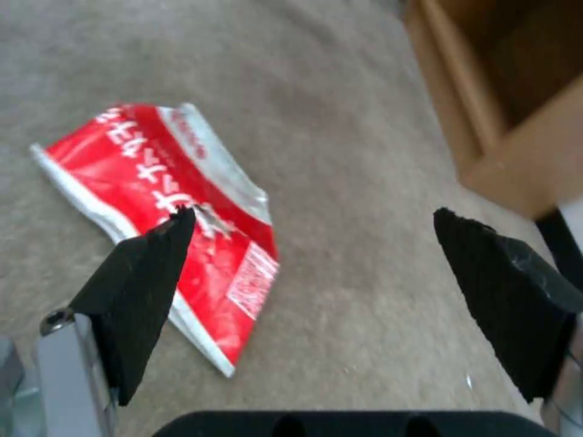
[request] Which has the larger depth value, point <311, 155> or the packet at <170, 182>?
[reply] point <311, 155>
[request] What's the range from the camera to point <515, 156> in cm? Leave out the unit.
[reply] 50.4
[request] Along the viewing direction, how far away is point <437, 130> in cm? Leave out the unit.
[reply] 58.5
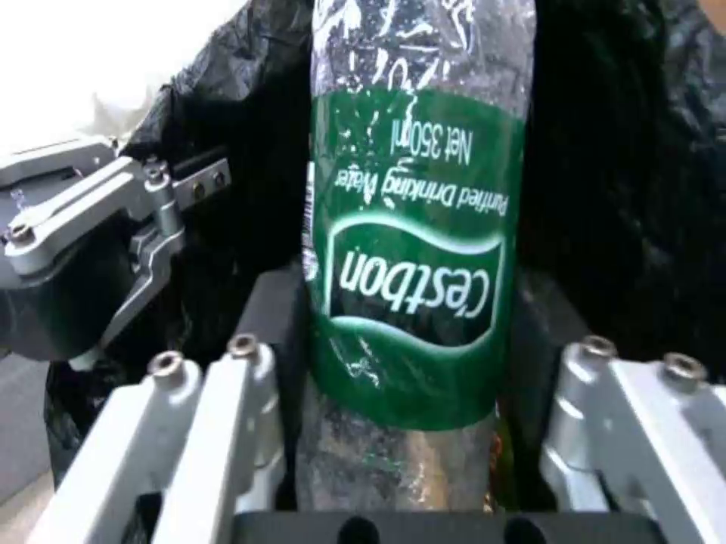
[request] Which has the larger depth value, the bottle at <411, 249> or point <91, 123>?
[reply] point <91, 123>
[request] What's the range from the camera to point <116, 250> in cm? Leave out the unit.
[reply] 14.5
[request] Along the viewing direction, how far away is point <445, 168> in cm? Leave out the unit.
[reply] 8.1
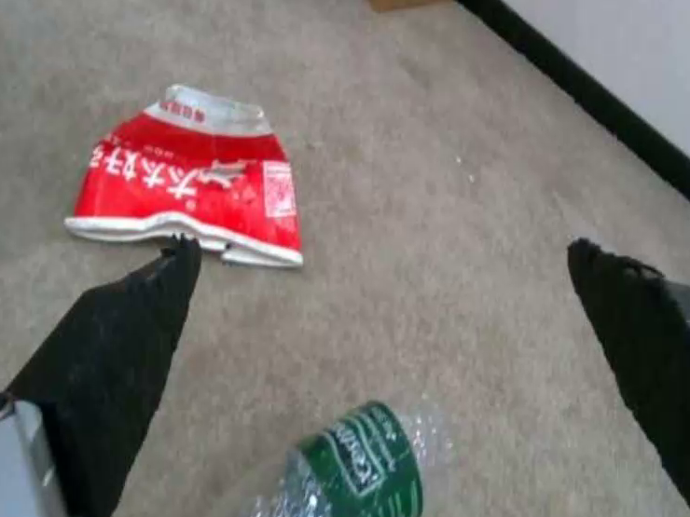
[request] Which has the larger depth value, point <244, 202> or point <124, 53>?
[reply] point <124, 53>
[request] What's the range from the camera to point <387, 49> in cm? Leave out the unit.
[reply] 69.0
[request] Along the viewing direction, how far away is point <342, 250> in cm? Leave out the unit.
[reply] 40.2
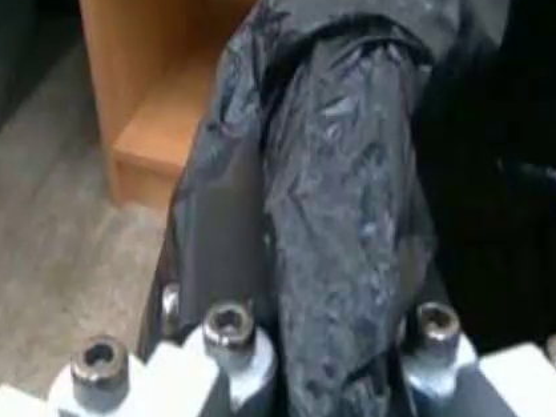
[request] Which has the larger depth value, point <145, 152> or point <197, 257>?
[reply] point <145, 152>
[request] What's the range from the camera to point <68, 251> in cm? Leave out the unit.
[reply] 74.0
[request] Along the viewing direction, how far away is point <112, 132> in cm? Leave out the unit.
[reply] 73.6
